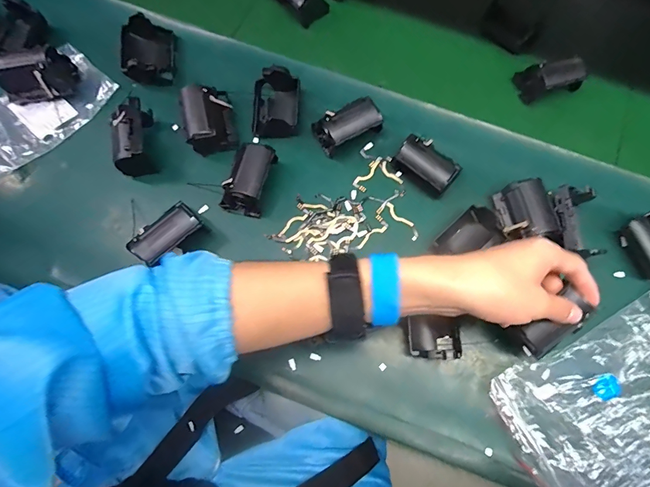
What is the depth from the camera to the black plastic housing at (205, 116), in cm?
43.0
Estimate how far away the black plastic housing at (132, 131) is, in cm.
41.8
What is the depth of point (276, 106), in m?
0.42
